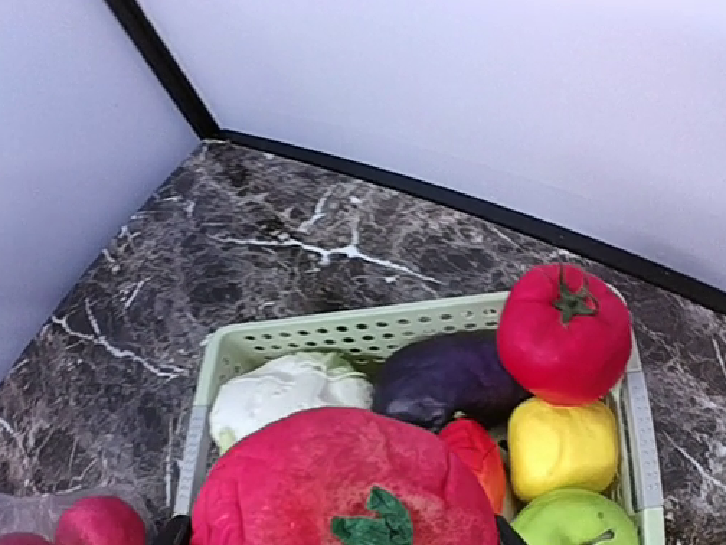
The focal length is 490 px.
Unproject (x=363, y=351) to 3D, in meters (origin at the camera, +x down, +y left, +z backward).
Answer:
(0.059, -0.001, -0.367)

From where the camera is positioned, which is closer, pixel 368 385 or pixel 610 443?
pixel 610 443

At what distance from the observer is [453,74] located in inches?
15.11

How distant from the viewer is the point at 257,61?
0.535 m

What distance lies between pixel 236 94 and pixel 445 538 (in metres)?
0.653

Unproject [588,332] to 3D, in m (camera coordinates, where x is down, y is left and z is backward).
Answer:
(0.030, -0.117, -0.236)

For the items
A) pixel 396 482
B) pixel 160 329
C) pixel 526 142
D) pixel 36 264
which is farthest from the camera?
pixel 36 264

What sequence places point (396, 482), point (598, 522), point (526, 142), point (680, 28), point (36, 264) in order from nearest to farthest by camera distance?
point (396, 482) → point (598, 522) → point (680, 28) → point (526, 142) → point (36, 264)

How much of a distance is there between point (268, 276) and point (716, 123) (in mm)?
420

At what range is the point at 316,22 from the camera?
42.7 cm

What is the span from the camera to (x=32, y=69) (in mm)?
509

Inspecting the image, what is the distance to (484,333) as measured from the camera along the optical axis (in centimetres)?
32.1

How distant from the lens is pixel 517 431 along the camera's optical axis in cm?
26.7

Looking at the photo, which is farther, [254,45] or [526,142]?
[254,45]

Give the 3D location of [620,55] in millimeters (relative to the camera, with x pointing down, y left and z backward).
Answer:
(-142, -169, -274)

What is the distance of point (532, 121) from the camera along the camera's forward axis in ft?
1.221

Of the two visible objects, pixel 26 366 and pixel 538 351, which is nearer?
pixel 538 351

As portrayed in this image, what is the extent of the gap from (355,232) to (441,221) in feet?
0.289

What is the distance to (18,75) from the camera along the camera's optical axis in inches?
19.50

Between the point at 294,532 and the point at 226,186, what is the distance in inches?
23.18

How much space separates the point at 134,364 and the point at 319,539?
19.16 inches

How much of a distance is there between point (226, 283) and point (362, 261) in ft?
0.494

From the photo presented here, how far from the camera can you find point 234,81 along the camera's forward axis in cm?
60.2
